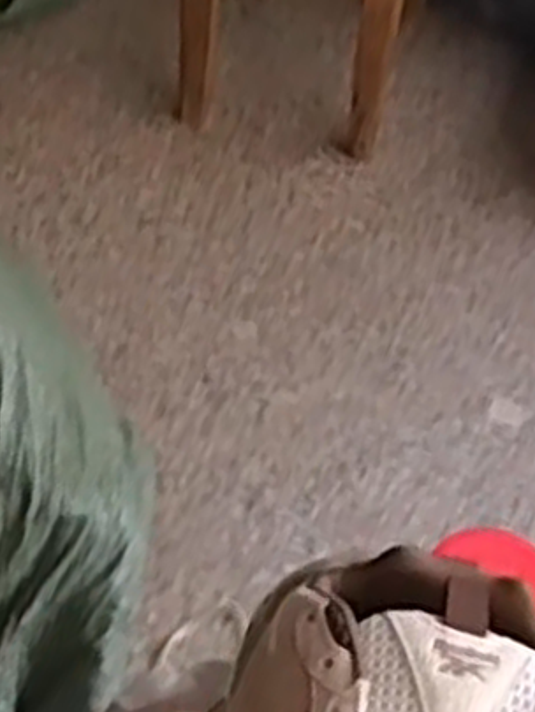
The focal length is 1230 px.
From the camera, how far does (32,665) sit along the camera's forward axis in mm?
838

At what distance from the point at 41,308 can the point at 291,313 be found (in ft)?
1.03

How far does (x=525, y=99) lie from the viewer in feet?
4.58

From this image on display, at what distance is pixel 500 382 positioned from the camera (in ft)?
3.69

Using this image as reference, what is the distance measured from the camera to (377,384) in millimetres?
1111

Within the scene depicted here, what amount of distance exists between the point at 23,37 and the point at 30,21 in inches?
0.99

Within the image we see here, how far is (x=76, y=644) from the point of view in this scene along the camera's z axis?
2.758 feet

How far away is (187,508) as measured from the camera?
1007mm

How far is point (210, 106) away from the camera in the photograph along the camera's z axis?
4.384 feet

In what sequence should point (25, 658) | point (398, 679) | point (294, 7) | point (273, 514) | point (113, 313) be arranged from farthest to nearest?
point (294, 7)
point (113, 313)
point (273, 514)
point (25, 658)
point (398, 679)

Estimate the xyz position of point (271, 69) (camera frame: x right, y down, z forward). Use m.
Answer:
(0.005, -0.327, 1.402)

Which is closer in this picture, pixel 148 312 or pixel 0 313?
pixel 0 313

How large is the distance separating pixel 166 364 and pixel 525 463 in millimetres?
328

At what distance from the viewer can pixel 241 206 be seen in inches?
48.93

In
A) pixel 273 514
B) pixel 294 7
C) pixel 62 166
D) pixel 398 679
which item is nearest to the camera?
pixel 398 679

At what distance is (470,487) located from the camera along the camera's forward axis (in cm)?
104.3

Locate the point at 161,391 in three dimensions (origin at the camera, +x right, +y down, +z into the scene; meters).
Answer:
(-0.094, 0.031, 1.084)

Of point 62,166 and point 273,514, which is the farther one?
point 62,166

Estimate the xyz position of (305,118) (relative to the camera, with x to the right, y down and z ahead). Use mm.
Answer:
(42, -261, 1350)

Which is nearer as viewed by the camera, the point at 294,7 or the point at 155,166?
the point at 155,166

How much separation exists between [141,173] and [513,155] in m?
0.40

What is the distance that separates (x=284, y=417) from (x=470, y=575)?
2.085 ft

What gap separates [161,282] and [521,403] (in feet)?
1.16
